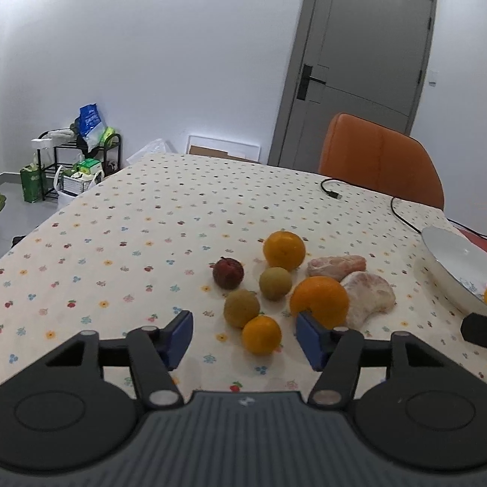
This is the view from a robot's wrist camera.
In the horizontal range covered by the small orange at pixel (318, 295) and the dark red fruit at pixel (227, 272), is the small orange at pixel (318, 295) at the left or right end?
Right.

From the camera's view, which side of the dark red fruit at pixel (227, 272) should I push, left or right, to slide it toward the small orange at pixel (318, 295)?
Left.

